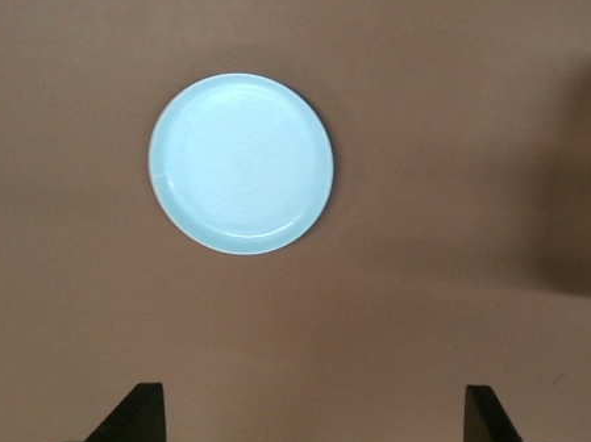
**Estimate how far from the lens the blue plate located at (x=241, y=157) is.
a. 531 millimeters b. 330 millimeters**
a.

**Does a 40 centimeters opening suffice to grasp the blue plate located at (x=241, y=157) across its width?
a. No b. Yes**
b.

